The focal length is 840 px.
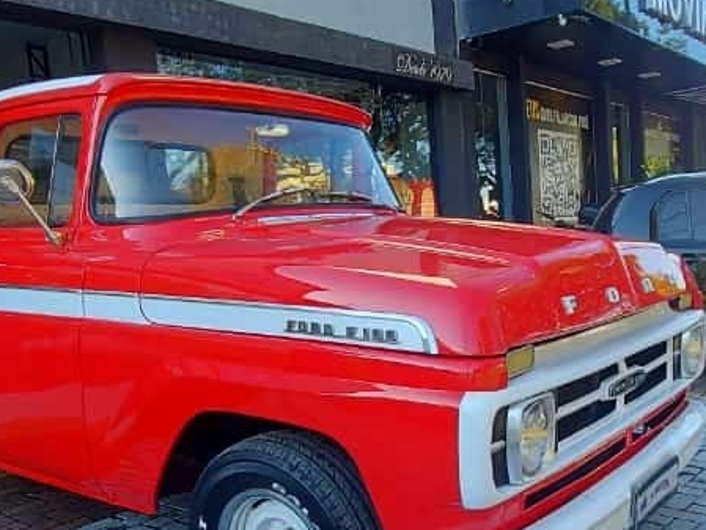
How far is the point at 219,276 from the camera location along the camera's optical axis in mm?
2902

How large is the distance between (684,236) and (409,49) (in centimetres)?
538

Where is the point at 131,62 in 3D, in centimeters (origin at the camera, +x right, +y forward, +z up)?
(-216, 865, 195)

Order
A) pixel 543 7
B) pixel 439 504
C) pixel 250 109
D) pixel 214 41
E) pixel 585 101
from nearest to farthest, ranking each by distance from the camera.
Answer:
pixel 439 504, pixel 250 109, pixel 214 41, pixel 543 7, pixel 585 101

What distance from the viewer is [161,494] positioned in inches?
130

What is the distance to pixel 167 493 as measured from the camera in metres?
3.32

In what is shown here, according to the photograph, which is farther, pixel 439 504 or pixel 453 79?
pixel 453 79

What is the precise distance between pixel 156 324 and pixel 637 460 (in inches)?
72.2

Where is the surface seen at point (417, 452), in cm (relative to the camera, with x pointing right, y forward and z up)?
(19, 238, -55)

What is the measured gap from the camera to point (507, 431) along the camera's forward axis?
7.69 feet

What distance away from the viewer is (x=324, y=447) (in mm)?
2759

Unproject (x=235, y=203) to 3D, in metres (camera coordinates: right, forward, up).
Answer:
(-0.49, 3.63, 0.24)

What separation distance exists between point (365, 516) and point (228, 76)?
26.5 feet

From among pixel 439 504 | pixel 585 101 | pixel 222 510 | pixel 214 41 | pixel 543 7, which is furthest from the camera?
pixel 585 101

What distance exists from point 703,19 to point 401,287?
46.8ft

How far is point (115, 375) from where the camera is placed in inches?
128

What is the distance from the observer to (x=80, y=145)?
3557 millimetres

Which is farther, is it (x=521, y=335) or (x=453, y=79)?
(x=453, y=79)

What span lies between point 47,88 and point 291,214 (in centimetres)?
125

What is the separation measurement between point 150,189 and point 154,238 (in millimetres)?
332

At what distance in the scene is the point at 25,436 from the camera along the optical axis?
3752 millimetres

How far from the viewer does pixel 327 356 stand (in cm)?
259

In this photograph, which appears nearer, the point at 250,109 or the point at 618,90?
the point at 250,109
